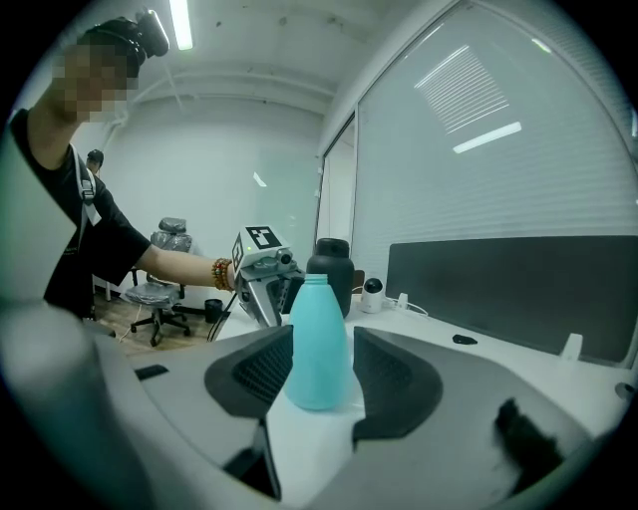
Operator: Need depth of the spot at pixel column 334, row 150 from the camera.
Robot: 1.76m
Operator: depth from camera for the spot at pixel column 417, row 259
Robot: 0.49m
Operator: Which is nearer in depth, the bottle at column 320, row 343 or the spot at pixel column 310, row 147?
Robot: the bottle at column 320, row 343
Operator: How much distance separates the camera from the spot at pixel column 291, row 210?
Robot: 1.88m
